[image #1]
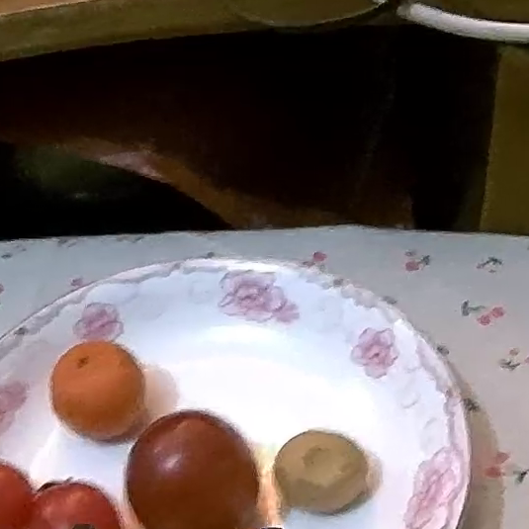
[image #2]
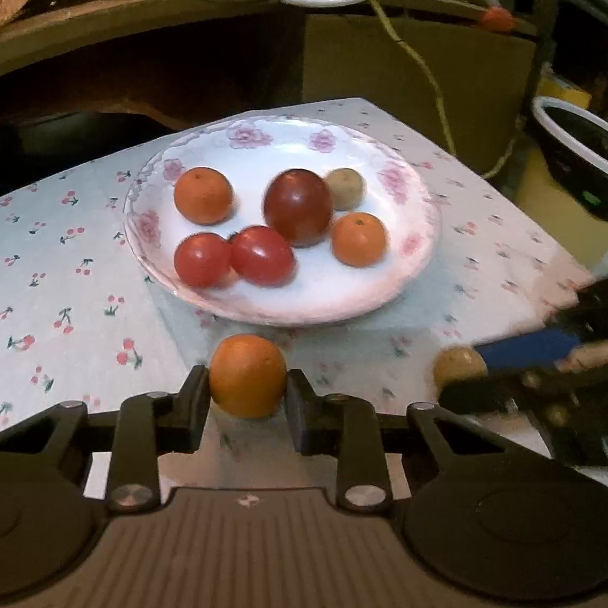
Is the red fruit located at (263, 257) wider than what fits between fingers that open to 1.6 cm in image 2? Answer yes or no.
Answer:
yes
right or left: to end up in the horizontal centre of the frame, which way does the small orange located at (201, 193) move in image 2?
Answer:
right
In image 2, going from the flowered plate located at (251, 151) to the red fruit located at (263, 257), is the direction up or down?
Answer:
down
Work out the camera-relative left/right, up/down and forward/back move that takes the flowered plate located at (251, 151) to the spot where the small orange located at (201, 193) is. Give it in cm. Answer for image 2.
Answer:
left 3.0; down 4.4; back 5.4
